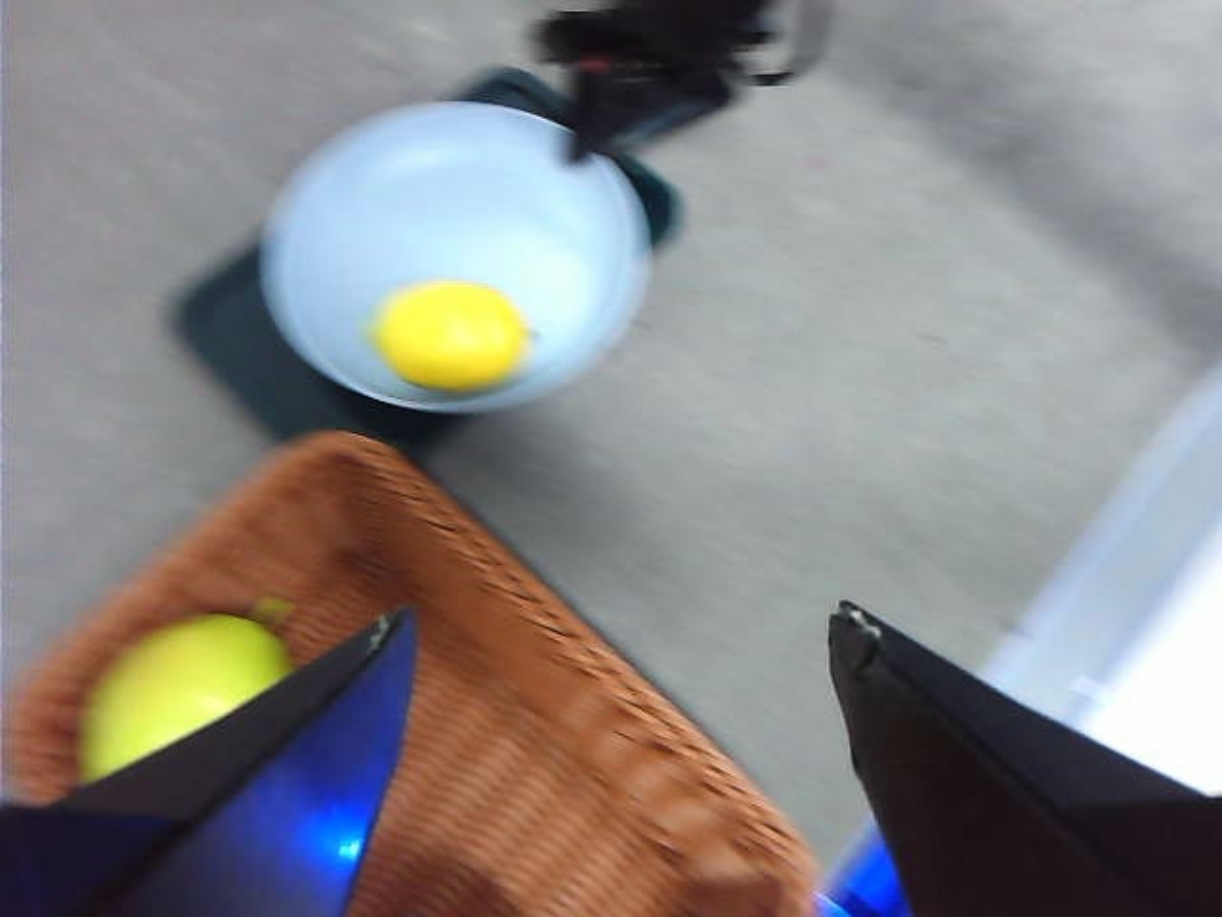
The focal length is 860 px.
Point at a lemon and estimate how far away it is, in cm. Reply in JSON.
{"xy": [453, 335], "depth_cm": 43.0}
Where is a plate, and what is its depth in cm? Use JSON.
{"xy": [499, 191], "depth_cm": 53.5}
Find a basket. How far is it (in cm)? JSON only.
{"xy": [499, 726], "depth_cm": 40.6}
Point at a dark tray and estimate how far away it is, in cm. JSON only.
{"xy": [231, 344], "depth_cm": 49.3}
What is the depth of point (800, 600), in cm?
43.8
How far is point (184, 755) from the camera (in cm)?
8.7
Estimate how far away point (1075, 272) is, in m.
0.518
